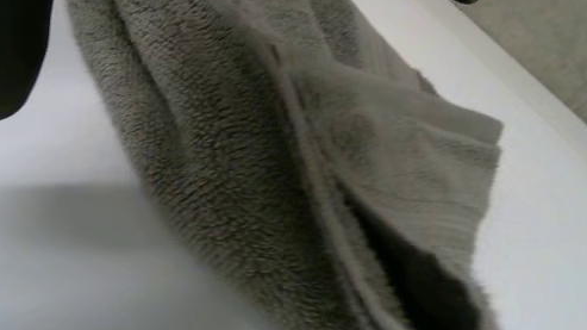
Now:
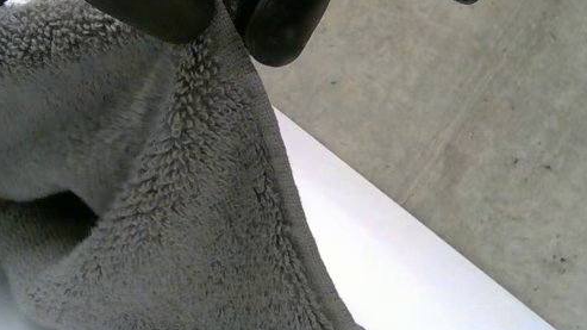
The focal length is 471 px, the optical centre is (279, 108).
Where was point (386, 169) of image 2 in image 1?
[562, 68]
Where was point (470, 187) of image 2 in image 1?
out of view
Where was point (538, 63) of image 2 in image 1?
out of view
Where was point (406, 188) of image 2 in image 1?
[584, 92]
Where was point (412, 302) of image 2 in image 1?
out of view
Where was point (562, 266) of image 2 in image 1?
out of view
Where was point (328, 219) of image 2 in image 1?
[499, 99]
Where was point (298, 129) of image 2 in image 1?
[461, 13]
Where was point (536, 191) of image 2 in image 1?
out of view
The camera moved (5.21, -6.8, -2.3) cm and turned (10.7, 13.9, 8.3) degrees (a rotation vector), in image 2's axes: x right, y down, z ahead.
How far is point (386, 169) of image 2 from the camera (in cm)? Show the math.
Same point in image 1: (562, 68)
Lens distortion: small
Without the rotation = (562, 68) rotated by (-10.7, -13.9, -8.3) degrees = (422, 127)
Shift in y = 127 − 169 = -42 px
Pixels from centre = 127 − 108 = 19 px
Depth = (focal length × move down − pixels from centre × move ahead) / shift = (471 × (-6.8) − 19 × (-2.3)) / (-42) = (-3202.8 − (-43.7)) / (-42) = -3159.1 / (-42) = 75.2 cm
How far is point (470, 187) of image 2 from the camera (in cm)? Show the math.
Same point in image 1: out of view, so can't triangulate
Depth by eye ≈ 66.4 cm
